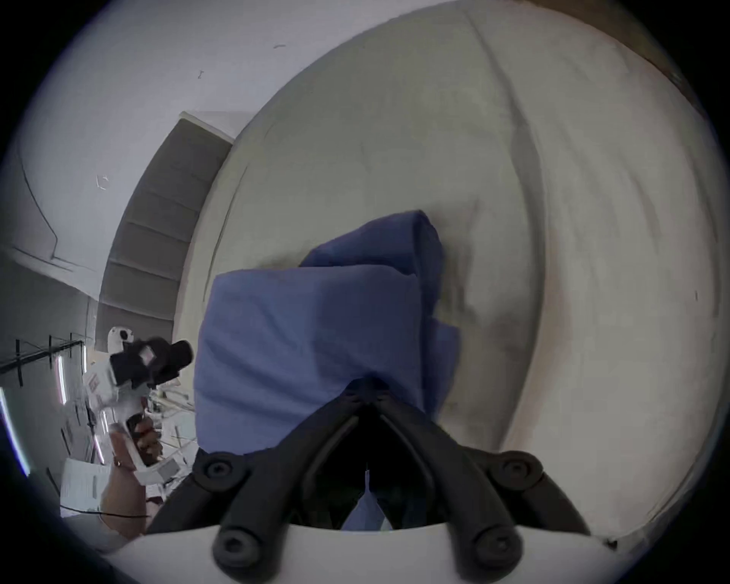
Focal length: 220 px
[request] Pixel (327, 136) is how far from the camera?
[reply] 213 mm
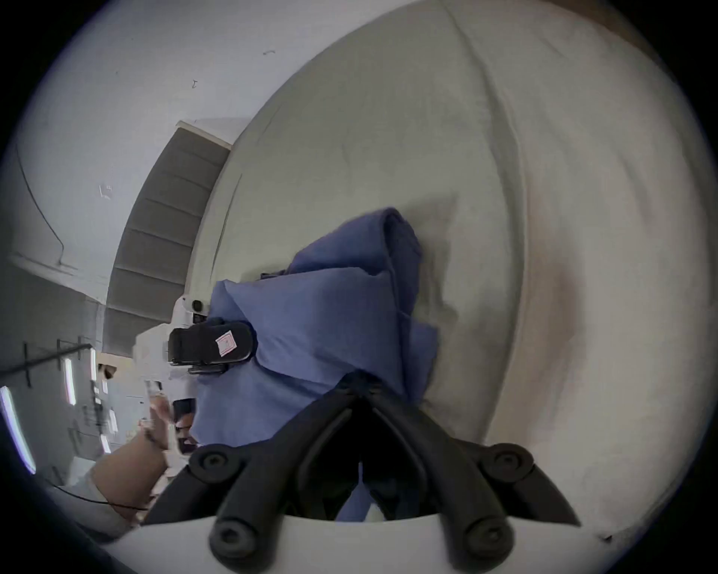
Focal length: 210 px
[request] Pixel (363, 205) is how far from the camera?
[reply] 142 mm
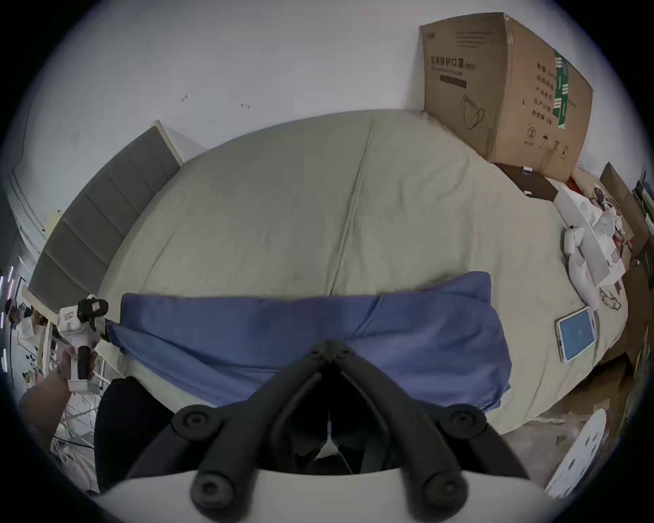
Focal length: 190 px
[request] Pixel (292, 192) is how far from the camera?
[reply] 409 mm
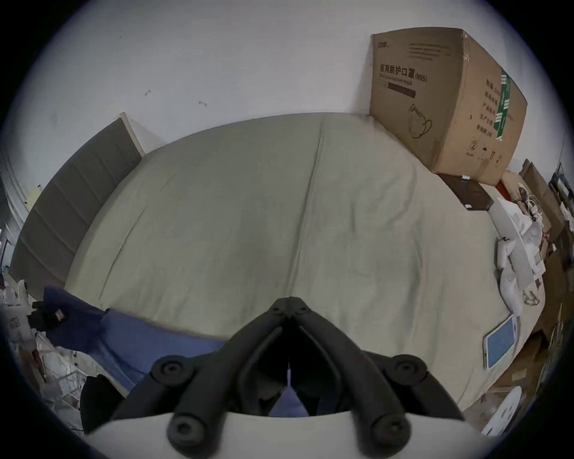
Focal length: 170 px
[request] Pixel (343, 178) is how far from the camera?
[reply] 382 mm
